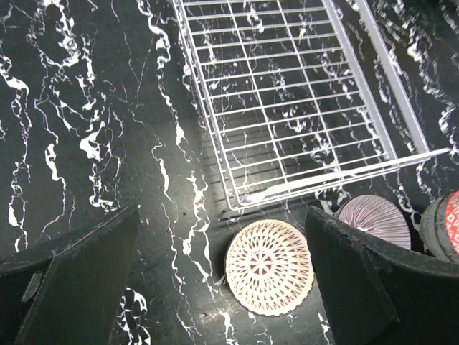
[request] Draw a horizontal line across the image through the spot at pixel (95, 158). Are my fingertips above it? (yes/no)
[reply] No.
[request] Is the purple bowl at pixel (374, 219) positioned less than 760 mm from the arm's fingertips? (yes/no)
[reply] yes
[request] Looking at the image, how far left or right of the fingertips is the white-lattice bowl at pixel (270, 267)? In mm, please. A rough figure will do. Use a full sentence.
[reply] The left/right gap between the gripper fingers and the white-lattice bowl at pixel (270, 267) measures 65 mm right.
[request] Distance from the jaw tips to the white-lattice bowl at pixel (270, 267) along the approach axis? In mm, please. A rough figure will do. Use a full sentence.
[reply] Along the gripper's pointing direction, the white-lattice bowl at pixel (270, 267) lies ahead of the fingertips by 69 mm.
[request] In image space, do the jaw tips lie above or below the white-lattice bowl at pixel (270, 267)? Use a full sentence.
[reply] In the image, the jaw tips are above the white-lattice bowl at pixel (270, 267).
